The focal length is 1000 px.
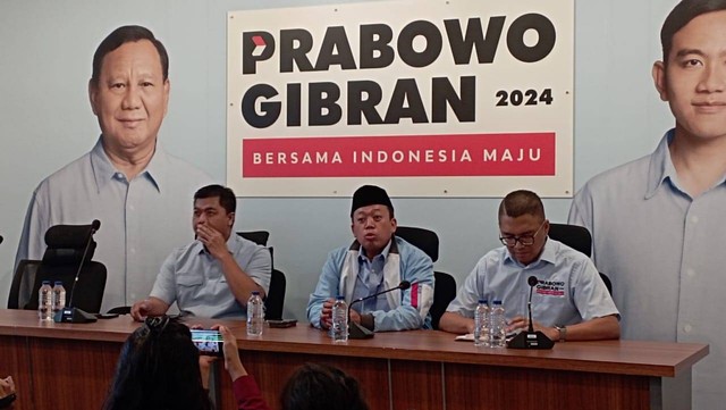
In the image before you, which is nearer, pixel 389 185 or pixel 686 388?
pixel 686 388

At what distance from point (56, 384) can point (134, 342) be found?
193 cm

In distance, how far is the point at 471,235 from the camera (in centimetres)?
503

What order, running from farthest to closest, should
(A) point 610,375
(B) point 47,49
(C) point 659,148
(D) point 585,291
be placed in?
(B) point 47,49 > (C) point 659,148 > (D) point 585,291 > (A) point 610,375

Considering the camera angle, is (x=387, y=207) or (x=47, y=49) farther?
(x=47, y=49)

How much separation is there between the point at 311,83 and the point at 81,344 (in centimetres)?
199

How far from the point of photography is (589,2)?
475 cm

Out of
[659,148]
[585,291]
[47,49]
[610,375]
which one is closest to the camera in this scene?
[610,375]

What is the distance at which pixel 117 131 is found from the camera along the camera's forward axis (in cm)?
580

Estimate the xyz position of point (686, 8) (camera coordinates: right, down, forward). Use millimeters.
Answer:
(1488, -902, 4605)

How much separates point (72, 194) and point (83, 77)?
2.25 feet

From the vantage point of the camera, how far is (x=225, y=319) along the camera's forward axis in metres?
4.53

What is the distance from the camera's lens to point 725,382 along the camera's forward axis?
457 cm

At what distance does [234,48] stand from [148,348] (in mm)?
3439

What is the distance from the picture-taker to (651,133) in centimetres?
468

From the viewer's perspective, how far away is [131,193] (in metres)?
5.78

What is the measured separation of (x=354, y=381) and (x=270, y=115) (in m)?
3.54

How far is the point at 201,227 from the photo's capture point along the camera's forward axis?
4.76 meters

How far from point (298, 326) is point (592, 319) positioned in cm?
121

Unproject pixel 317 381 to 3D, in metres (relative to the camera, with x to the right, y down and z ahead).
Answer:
(-0.09, 0.34, 1.94)

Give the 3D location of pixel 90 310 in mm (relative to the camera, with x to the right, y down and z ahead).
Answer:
(-1340, 518, 4922)

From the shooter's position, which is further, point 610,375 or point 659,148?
point 659,148

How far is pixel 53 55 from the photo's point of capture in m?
5.93
